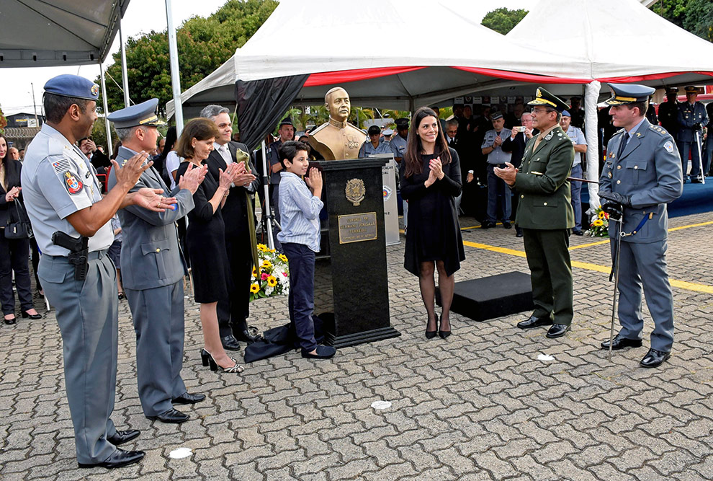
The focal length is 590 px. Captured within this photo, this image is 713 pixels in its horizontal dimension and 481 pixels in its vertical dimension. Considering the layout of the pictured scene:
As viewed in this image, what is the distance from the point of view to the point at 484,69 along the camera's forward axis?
27.9ft

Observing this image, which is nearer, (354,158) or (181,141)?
(181,141)

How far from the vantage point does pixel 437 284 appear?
727 centimetres

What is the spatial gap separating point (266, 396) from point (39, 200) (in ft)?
6.44

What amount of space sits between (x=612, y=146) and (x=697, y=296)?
2.21m

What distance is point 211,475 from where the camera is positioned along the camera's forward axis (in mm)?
3068

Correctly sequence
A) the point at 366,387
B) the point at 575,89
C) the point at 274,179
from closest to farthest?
the point at 366,387
the point at 274,179
the point at 575,89

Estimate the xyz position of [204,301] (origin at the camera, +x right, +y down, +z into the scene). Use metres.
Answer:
(-1.12, 0.45, 4.35)

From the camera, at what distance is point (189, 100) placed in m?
10.7

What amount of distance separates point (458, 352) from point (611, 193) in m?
1.67

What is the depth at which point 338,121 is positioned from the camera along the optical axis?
514 cm

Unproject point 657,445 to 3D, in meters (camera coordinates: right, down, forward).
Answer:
(1.59, 1.08, 3.12)

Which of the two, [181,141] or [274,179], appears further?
[274,179]

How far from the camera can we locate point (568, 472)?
9.51ft

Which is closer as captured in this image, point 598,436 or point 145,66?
point 598,436

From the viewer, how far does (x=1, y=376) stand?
15.8 ft

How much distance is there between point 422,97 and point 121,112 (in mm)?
10377

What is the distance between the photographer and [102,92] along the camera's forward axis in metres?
12.8

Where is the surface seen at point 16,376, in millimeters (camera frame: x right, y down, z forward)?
(-2745, 1101, 4777)

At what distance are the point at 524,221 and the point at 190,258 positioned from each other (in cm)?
278

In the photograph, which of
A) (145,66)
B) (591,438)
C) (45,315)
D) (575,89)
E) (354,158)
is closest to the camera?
(591,438)

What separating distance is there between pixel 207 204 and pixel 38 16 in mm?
8523

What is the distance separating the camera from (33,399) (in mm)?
4270
